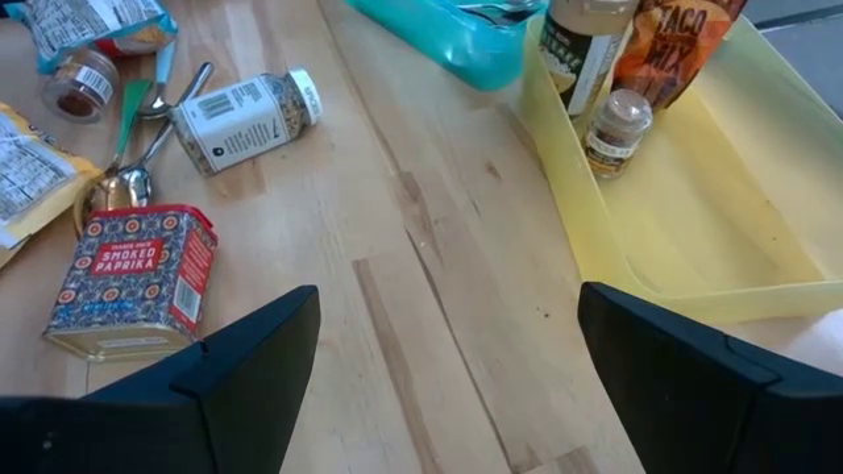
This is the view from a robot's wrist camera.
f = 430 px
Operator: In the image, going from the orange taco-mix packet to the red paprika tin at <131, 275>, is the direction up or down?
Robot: down
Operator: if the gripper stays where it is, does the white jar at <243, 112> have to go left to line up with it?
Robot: no
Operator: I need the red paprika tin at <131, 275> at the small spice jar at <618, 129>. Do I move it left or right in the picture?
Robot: right
